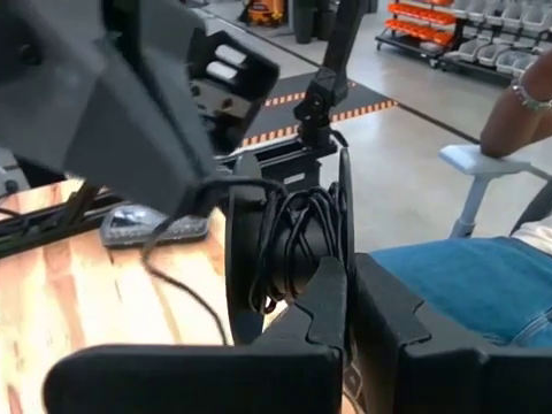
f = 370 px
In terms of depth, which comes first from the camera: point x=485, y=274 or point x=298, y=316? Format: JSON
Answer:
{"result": "point x=298, y=316"}
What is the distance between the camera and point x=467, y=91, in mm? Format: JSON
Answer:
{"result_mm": 2858}
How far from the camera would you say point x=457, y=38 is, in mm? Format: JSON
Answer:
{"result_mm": 3040}
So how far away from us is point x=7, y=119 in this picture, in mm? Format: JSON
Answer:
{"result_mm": 107}
